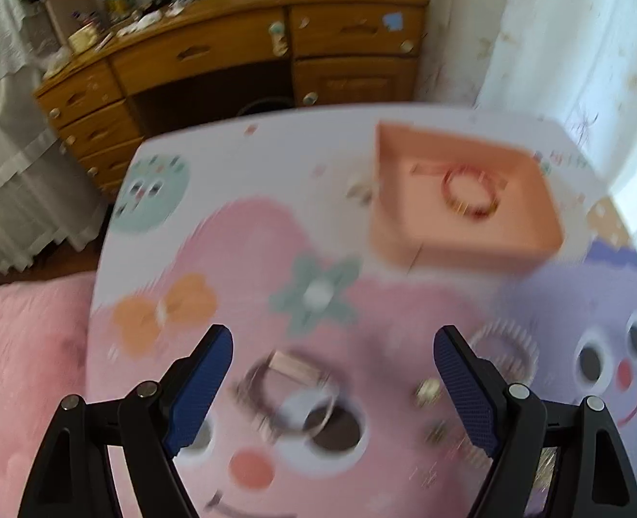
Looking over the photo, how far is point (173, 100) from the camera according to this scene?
82.5 centimetres

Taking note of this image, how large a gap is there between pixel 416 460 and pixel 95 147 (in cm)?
113.6

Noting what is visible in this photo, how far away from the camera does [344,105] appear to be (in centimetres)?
77.2

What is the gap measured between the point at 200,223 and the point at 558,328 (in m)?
0.355

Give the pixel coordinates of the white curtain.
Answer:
(596, 68)

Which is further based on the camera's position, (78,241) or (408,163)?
(78,241)

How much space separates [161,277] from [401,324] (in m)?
0.214

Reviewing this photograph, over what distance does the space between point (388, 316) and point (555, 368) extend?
164mm

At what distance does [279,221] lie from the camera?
26.9cm

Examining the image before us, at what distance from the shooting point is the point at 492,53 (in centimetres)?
35.2

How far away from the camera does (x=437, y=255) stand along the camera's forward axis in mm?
212

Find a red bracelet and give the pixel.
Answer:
(472, 190)

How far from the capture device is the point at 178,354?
0.217 meters

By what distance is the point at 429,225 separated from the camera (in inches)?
10.07

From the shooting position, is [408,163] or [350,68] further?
[350,68]

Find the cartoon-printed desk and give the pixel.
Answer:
(244,251)

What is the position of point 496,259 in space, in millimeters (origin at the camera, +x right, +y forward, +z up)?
(139, 205, -1)

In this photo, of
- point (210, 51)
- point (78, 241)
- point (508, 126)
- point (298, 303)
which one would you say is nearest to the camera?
point (298, 303)

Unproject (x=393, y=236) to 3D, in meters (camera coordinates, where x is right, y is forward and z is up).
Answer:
(0.052, 0.204, 0.016)

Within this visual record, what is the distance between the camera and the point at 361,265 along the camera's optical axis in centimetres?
24.4
